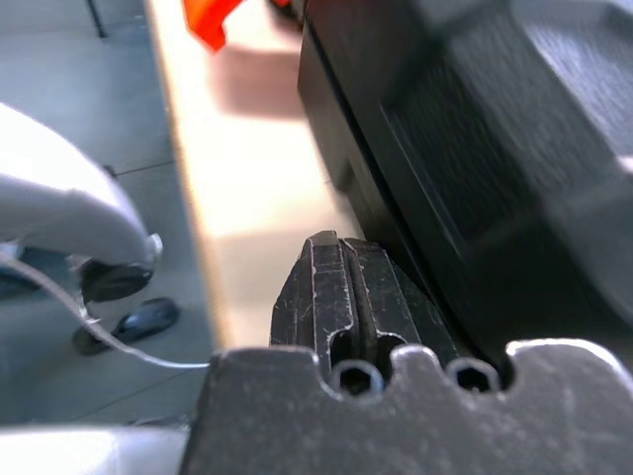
Please report the distance between the lens and the surface at (204,172). (in centimetres) Answer: About 12 centimeters from the camera.
From this vantage point, how far off is the surface at (336,255)? (in centimetres) Answer: Close to 8 centimeters.
4 centimeters — is the surface at (379,122) closer than that to the camera? Answer: no
What distance separates the surface at (276,162) from the camera? (in centimetres) Answer: Depth: 13 centimeters.
Compare the depth of the surface at (43,217) and the surface at (229,96); which is closer to the camera? Answer: The surface at (229,96) is the nearer one.
